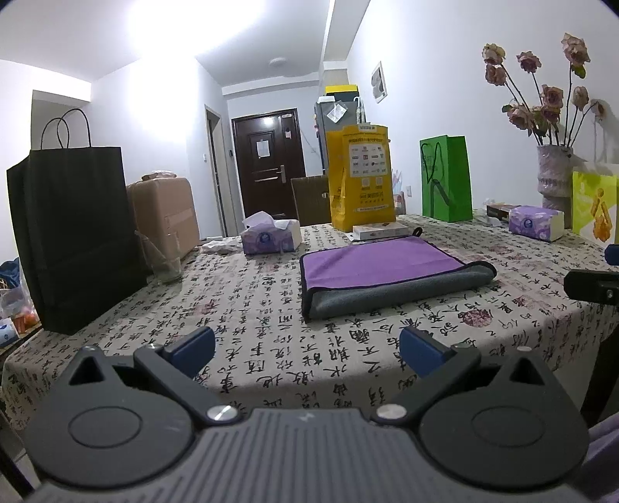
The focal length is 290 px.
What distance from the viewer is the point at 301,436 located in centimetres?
5.1

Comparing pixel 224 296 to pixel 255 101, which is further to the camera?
pixel 255 101

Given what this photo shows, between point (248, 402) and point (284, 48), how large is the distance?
418.5cm

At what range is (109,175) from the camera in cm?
48.4

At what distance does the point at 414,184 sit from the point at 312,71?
343.5 centimetres

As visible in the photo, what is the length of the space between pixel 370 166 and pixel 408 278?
448 mm

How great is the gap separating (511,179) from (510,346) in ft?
3.354

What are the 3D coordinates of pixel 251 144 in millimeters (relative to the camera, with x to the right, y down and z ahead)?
(-996, -2010, 4794)

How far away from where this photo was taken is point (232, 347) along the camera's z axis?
0.325 meters

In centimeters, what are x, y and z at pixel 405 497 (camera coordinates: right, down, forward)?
(1.6, 4.0, 3.4)

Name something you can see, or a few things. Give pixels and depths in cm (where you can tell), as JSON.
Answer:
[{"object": "flat box", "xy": [381, 231], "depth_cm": 72.4}, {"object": "black paper bag", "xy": [77, 236], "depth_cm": 40.1}, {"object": "grey underside", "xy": [387, 293], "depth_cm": 37.9}, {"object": "green bag", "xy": [447, 178], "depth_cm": 79.2}, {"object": "glass", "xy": [165, 259]}, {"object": "patterned tablecloth", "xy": [248, 306], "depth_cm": 43.5}]

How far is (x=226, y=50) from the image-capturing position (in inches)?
115.94

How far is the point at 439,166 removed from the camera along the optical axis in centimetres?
82.3

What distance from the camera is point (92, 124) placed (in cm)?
258.1

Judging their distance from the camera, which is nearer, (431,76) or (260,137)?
(431,76)

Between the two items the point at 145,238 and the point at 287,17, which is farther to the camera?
the point at 287,17

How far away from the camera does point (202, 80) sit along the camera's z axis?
3.313m

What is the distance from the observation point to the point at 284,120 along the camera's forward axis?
4.714m
